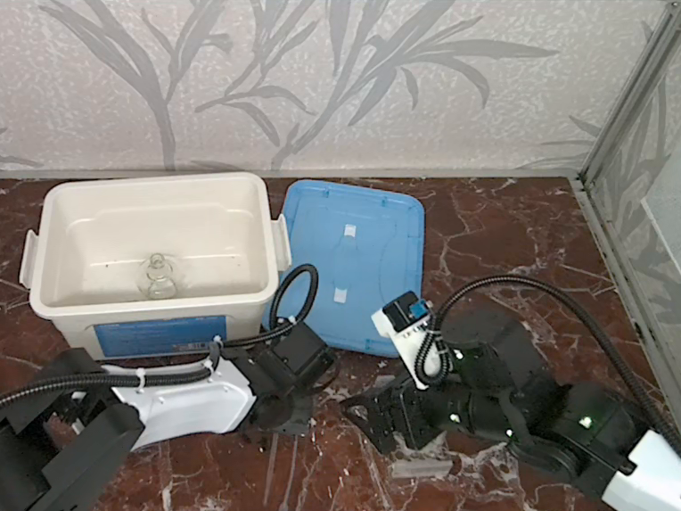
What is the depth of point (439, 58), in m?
1.099
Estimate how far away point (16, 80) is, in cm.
111.9
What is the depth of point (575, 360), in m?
0.996
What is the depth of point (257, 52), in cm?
108.3
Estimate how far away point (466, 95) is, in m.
1.159
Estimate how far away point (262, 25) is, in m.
1.045
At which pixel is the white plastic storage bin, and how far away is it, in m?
(118, 266), 1.098 m
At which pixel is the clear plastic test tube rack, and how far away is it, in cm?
(422, 462), 86.4 cm
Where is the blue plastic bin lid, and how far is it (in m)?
(297, 300), 1.051 m
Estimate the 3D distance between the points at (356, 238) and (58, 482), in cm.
75.7
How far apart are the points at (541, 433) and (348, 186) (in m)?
0.732
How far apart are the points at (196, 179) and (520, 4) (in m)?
0.575
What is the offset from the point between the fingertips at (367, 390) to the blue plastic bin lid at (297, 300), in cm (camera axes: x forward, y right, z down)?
29.5, -6.0, -7.3
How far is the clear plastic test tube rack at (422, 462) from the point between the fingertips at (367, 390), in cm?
18.7
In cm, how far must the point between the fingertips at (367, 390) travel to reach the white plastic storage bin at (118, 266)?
50.9
